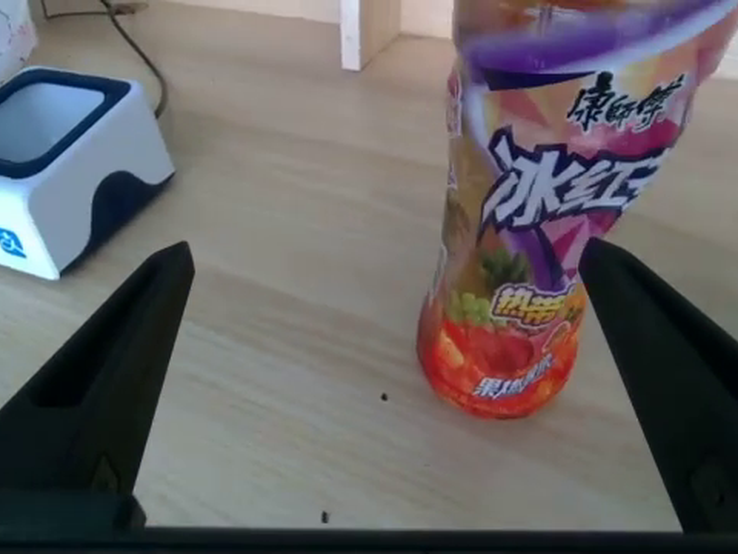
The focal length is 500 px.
**Question:** What's the camera depth reading for pixel [251, 493] in mm?
**Answer:** 194 mm

**Question:** Who's farther from the camera here, pixel [709, 387] or pixel [286, 499]?
**Answer:** pixel [286, 499]

**Question:** Say the depth of pixel [517, 351]. In mm, please.
**Answer:** 176 mm

**Question:** Quick one: depth of pixel [176, 502] in mm?
**Answer:** 191 mm

**Question:** How far does pixel [99, 274] lie from the point of view of this shot in mm?
**Answer:** 277 mm

**Question:** Find the distance between pixel [658, 128] and the camera. In mm, please.
**Answer:** 114 mm

**Question:** How far is pixel [99, 274] to pixel [658, 128] in mm?
**Answer:** 272 mm

